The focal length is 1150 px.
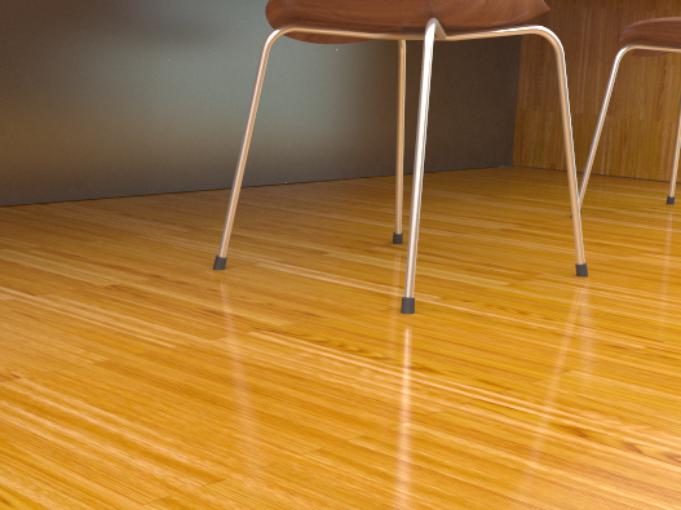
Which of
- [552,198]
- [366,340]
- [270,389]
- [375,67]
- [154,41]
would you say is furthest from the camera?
[375,67]

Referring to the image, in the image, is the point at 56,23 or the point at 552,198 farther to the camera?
the point at 552,198

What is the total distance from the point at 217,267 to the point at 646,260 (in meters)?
0.72

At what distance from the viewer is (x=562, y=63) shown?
166 centimetres

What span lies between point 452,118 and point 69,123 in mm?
1279

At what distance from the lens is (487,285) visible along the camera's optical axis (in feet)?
5.35

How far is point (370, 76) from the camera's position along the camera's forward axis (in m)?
2.98

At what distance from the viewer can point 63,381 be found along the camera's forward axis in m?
1.08

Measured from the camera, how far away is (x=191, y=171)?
2588 mm

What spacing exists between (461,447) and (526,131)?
2618 millimetres

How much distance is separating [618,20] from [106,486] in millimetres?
2707

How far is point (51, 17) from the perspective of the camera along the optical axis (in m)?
2.27

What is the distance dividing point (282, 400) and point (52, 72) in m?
1.43

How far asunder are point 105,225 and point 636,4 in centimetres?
178

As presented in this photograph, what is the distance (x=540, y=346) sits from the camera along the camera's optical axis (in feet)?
4.24

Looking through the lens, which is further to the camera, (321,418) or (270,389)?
(270,389)

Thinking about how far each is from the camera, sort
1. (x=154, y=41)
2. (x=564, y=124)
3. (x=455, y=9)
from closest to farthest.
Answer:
(x=455, y=9) → (x=564, y=124) → (x=154, y=41)

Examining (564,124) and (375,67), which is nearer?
(564,124)

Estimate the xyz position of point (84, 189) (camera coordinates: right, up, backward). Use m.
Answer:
(-0.53, 0.14, -2.38)

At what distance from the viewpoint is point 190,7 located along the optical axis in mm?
2522

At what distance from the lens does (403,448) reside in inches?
36.8

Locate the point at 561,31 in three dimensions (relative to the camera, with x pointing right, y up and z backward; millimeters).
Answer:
(634, 641, -3356)

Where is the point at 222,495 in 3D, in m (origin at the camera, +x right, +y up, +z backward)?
(-0.08, -0.17, -0.82)
